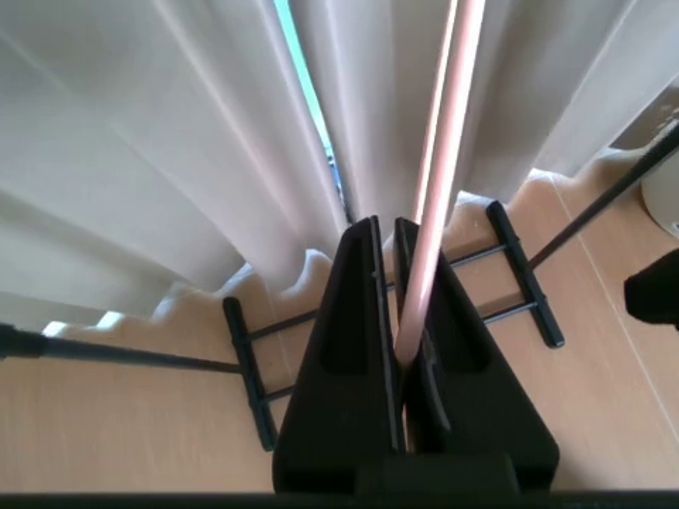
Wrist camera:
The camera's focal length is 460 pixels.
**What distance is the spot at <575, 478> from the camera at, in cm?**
105.2cm

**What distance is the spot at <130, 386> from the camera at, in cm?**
125.2cm

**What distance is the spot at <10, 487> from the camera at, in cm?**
119.1cm

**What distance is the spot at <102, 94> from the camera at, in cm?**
47.8cm

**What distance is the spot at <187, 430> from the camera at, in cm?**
119.5cm

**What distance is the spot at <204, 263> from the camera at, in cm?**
107.4cm

